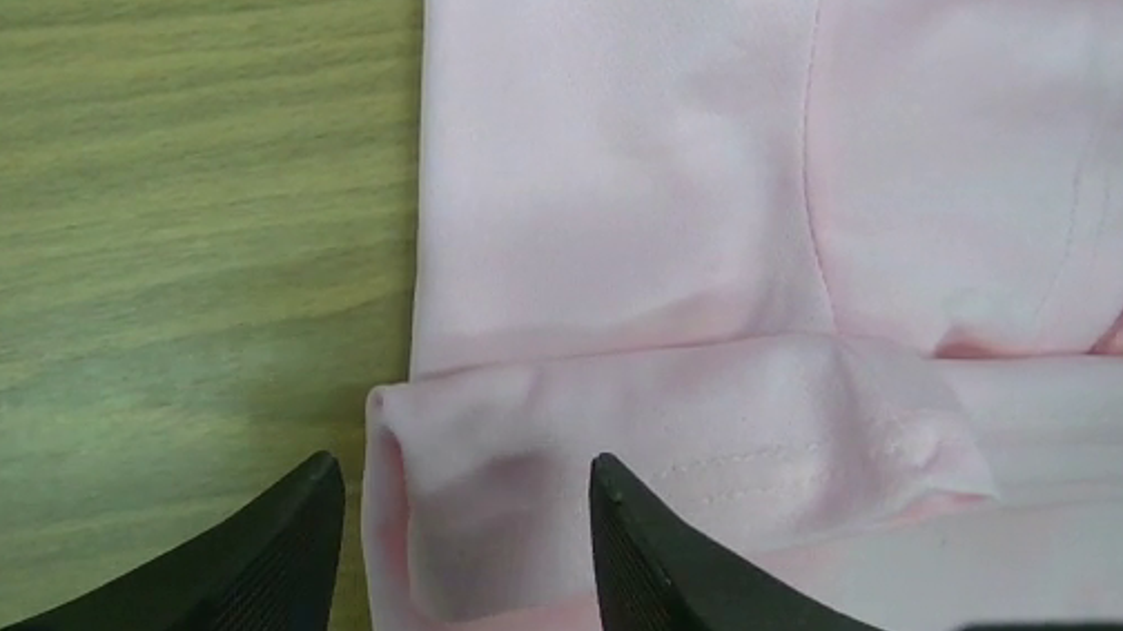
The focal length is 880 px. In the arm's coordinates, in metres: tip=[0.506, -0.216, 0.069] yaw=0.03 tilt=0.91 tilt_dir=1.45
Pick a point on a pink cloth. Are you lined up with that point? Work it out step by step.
Pink cloth: pixel (816, 110)
Going straight down, the gripper lands at: (449, 466)
Offset right in the picture ~ 0.088 m
Offset up in the picture ~ 0.078 m
Picture right, in the arm's axes = (cos(yaw), sin(yaw)) = (cos(0.03), sin(0.03)) = (1.000, 0.030)
Picture up, in the arm's axes = (-sin(yaw), cos(yaw)) = (-0.030, 1.000)
Move = offset right * picture right + offset up * picture up = 0.088 * (1.000, 0.030) + 0.078 * (-0.030, 1.000) = (0.086, 0.081) m
New position = tip + move = (0.506, -0.216) + (0.086, 0.081) = (0.592, -0.135) m
Distance to move = sqrt(0.086**2 + 0.081**2) = 0.118 m
Lined up (within 0.02 m)? 0.118 >= 0.02, so no
